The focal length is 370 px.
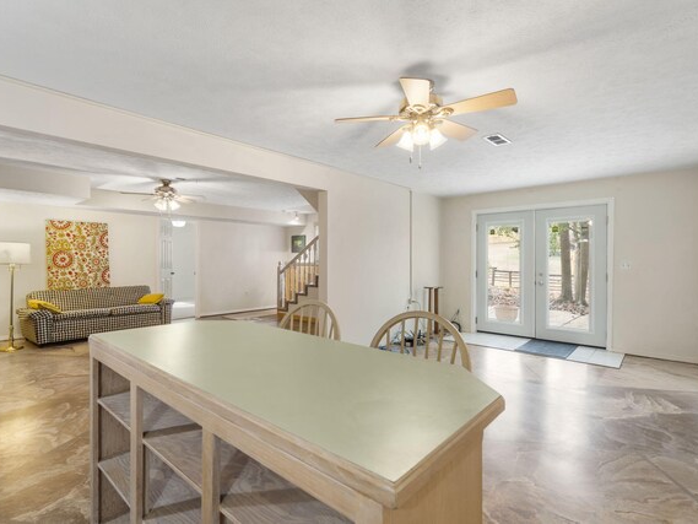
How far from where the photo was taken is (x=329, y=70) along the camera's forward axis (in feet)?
7.35

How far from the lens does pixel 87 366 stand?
444 cm

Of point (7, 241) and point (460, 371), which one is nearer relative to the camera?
point (460, 371)

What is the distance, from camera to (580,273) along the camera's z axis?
18.0 ft

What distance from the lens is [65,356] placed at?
484cm

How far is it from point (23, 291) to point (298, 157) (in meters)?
5.33

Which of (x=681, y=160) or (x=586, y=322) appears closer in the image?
(x=681, y=160)

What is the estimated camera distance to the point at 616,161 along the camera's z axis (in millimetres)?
4322

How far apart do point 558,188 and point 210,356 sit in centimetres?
569

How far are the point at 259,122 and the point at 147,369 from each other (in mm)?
2362

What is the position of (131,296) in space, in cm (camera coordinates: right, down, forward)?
(-395, 62, 667)

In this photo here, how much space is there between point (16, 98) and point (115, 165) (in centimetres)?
211

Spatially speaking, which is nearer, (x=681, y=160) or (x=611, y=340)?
(x=681, y=160)

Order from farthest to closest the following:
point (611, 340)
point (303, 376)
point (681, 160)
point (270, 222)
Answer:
point (270, 222) → point (611, 340) → point (681, 160) → point (303, 376)

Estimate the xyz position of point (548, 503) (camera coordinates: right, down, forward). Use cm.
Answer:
(106, 128, 200)

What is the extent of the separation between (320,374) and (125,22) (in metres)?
1.91

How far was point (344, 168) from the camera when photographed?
459cm

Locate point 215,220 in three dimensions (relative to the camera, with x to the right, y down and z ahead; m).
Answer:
(-2.85, -0.89, 7.86)

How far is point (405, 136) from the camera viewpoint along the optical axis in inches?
103

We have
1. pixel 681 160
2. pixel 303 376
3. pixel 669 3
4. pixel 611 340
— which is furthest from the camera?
pixel 611 340

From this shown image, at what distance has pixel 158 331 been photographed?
1.92 m

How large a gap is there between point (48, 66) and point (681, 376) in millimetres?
6252

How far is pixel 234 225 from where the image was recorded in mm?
8761
